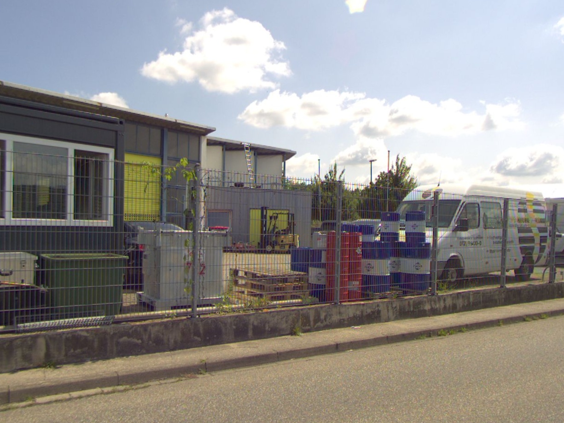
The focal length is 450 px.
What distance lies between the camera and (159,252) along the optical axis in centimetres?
561

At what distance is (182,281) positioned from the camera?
6421 mm

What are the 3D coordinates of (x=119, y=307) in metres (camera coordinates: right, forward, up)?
(-2.31, 6.23, -1.31)

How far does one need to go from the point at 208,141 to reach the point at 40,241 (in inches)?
855

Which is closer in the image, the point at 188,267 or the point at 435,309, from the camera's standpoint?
the point at 188,267

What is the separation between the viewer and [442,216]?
29.6ft

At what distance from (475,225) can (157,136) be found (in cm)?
1599

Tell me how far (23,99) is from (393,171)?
1290 inches

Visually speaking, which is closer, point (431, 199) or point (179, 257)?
point (179, 257)

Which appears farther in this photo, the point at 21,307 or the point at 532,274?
the point at 532,274

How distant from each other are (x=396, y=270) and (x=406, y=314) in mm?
1369

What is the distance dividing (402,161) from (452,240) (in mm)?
26168

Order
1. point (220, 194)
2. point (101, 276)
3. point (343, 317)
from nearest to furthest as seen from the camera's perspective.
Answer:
point (101, 276) < point (343, 317) < point (220, 194)

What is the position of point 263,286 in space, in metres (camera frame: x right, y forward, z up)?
(-0.30, 7.03, -1.13)

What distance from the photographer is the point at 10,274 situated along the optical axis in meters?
4.66

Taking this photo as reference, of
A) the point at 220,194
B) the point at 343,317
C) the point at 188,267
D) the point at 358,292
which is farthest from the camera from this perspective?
the point at 220,194

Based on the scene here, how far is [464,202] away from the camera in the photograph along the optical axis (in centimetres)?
943

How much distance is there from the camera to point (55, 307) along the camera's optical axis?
499cm

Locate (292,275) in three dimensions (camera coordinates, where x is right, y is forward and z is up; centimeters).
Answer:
(16, 759, -102)

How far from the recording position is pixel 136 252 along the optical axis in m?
6.87

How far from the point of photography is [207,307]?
6.00 m

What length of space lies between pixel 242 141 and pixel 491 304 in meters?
19.6

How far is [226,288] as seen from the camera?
7.05 metres
